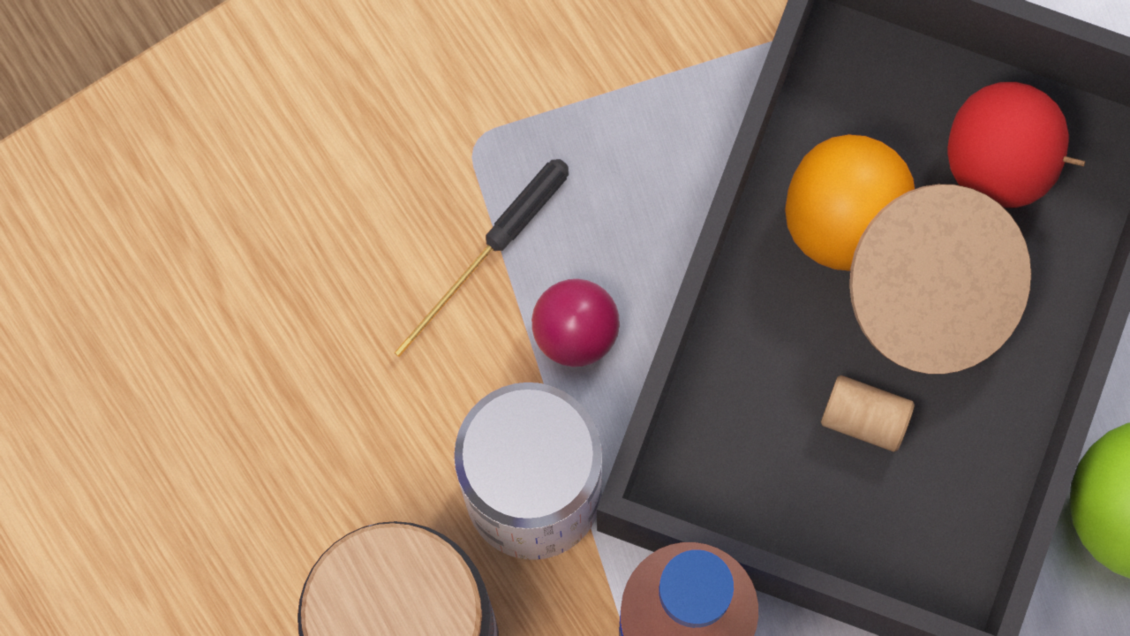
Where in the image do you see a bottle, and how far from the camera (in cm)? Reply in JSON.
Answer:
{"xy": [689, 594], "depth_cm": 118.9}

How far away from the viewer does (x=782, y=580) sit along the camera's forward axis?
1.35 metres

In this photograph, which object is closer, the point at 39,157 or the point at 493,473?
the point at 493,473

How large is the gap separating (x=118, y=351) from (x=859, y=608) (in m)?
0.39

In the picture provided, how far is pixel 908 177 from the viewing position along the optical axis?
1.41m

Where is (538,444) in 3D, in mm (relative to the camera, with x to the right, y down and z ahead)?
(-12, 56, 1312)

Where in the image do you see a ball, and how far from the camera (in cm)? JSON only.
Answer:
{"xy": [576, 322], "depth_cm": 140.5}

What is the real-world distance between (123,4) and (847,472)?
934 millimetres

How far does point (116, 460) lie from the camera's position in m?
1.44

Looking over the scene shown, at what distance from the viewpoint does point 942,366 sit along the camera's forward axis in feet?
4.62

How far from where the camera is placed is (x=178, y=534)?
1429mm

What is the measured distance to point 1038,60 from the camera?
144.7 cm

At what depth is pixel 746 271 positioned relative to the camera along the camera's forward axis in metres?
1.45

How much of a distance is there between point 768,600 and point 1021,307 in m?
0.19

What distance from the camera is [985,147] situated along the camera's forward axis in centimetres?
140.3

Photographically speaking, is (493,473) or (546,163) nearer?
(493,473)

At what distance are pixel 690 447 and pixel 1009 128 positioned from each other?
8.53 inches

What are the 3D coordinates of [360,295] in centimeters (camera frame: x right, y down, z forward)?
(-10.1, -1.1, 145.3)
